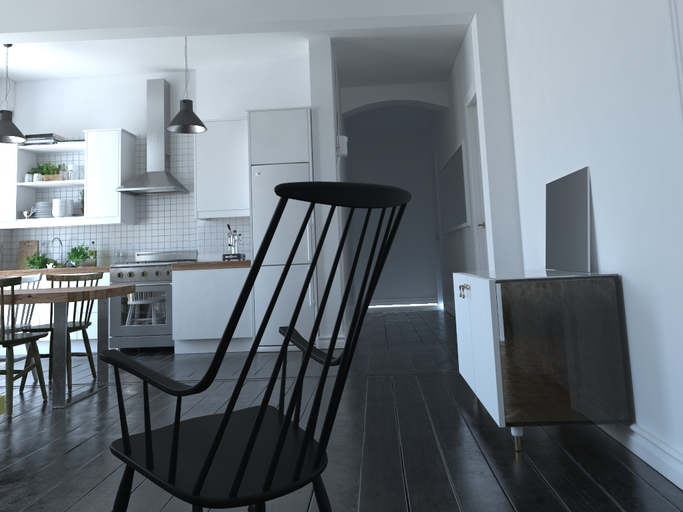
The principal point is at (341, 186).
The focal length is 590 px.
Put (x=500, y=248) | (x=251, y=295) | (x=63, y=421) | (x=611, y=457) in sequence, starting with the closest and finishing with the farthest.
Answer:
(x=611, y=457) → (x=63, y=421) → (x=500, y=248) → (x=251, y=295)

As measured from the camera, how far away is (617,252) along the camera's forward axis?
2539 mm

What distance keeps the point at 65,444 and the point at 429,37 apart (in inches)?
191

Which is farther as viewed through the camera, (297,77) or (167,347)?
(297,77)

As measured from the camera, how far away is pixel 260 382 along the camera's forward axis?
4.19 m

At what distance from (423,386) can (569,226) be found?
151cm

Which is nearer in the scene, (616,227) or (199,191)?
(616,227)

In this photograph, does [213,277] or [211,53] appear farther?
[211,53]

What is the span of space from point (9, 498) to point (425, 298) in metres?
8.57

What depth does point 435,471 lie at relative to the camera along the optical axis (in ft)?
7.60

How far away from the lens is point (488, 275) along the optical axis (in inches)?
70.3

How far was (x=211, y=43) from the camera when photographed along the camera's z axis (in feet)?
19.8

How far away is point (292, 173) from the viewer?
5.77 metres

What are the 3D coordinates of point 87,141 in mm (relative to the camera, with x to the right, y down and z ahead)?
(-2788, -486, 6436)

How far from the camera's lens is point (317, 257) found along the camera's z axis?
3.99ft

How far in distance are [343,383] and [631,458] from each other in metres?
1.57

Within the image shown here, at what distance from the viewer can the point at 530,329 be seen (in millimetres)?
7063

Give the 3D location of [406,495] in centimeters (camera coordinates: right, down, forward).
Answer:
(24, 113, 216)

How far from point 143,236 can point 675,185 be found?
5.78 metres

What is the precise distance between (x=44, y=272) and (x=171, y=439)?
207 inches

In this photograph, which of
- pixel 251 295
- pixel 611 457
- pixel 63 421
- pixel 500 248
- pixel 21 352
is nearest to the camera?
pixel 611 457

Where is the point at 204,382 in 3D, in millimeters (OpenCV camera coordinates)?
(-296, 424, 1269)

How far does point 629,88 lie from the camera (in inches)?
92.1
